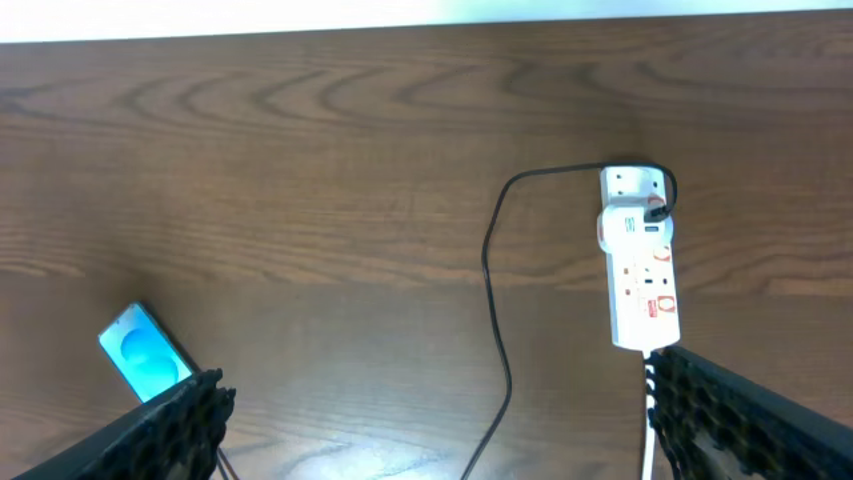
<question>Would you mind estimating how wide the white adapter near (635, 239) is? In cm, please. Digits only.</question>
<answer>6.9</answer>
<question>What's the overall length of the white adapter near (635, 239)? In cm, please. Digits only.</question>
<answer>19.8</answer>
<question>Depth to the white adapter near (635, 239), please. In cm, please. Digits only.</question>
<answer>43.8</answer>
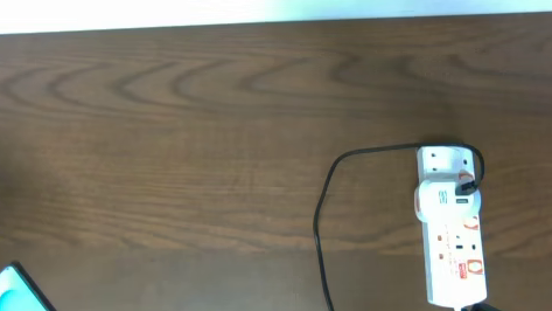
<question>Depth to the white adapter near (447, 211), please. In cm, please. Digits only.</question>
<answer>43.9</answer>
